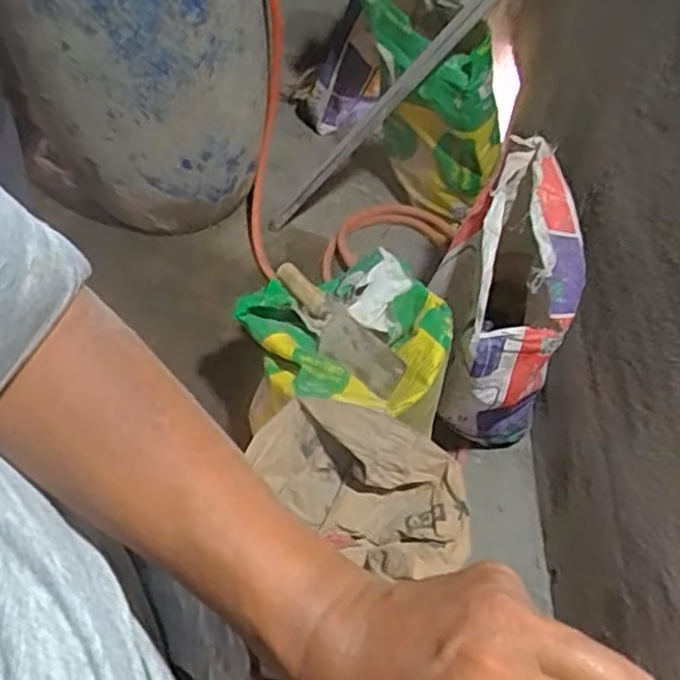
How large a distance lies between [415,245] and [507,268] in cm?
36.9

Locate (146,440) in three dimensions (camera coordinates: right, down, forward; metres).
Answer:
(-0.087, 0.045, 0.324)

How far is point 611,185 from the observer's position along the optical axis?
1.034 metres

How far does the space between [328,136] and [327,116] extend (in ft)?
0.206

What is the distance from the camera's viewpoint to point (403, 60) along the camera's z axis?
125.3cm

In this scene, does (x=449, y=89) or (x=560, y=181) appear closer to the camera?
(x=560, y=181)

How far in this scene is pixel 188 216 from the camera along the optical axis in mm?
1531

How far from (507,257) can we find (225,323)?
2.016 ft

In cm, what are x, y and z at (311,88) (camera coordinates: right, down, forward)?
(-6.8, -59.7, 171.3)

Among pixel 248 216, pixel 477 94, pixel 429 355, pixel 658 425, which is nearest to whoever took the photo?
pixel 658 425

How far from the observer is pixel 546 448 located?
131.3cm

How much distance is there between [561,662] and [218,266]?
1.378 meters

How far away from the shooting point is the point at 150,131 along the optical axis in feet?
4.228

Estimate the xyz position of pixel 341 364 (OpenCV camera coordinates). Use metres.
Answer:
(0.002, 0.037, 1.109)

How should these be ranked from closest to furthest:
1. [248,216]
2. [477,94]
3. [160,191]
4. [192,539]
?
[192,539] < [477,94] < [160,191] < [248,216]

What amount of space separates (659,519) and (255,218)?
1.038 meters

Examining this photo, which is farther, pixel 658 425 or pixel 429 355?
pixel 429 355

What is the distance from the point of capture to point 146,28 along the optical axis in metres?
1.125

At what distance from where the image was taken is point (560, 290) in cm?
101.0

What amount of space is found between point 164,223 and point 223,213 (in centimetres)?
12.9

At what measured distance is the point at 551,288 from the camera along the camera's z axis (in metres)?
1.015

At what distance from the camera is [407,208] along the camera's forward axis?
1.641 m

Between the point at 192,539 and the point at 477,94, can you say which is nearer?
the point at 192,539
